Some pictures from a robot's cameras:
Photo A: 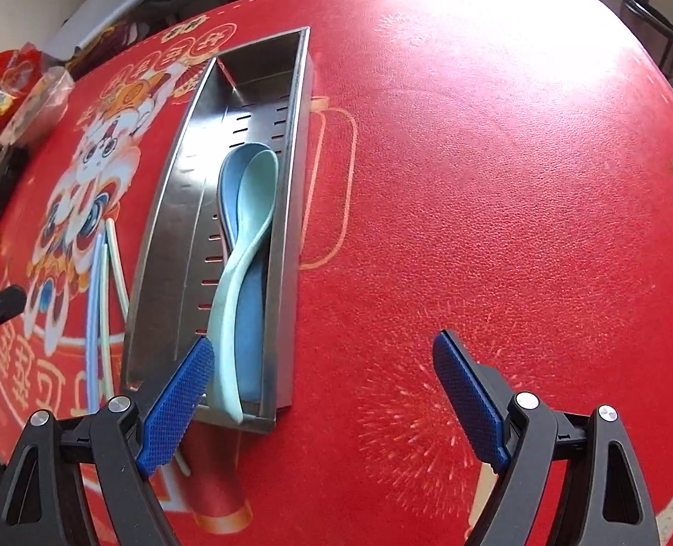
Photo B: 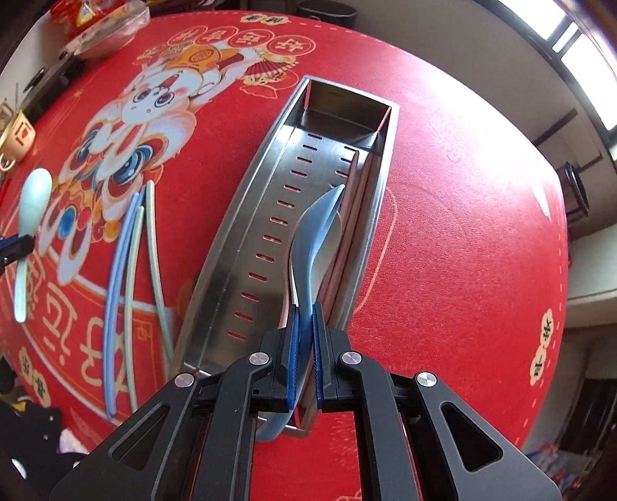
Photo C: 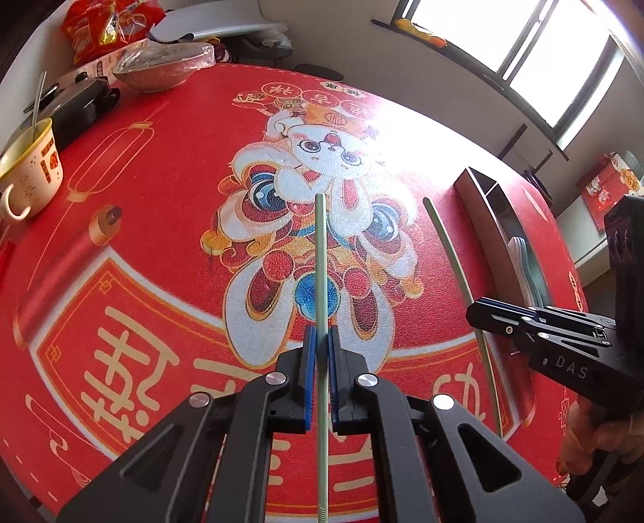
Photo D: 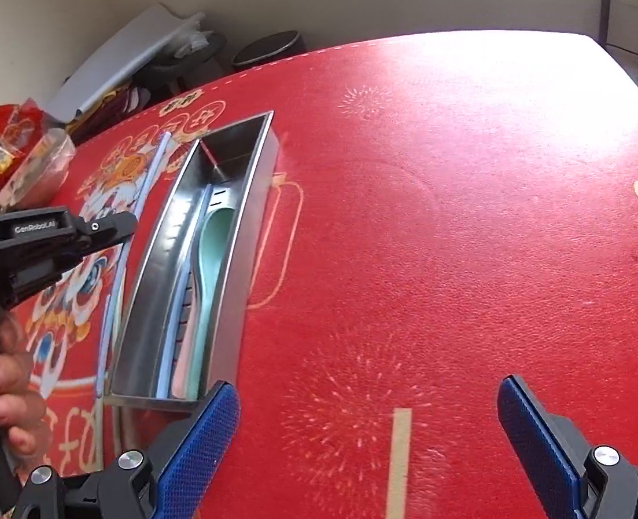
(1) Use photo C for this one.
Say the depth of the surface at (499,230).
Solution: 24.2 cm
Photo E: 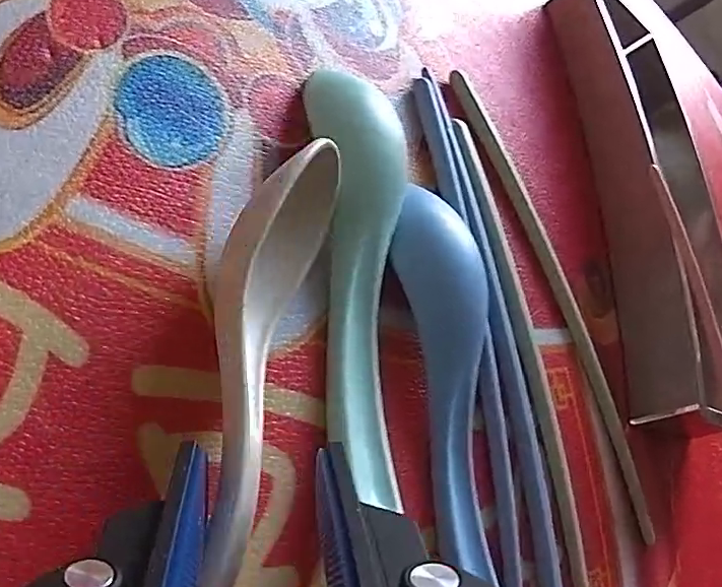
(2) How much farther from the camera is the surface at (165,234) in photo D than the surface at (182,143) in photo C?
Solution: 6.5 cm
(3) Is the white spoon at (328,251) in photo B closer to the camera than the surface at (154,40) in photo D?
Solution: yes
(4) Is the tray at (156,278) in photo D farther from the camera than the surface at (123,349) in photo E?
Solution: yes
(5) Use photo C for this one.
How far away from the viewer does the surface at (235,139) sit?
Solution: 25.4 cm
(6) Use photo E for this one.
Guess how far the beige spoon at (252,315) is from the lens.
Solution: 13.7 cm
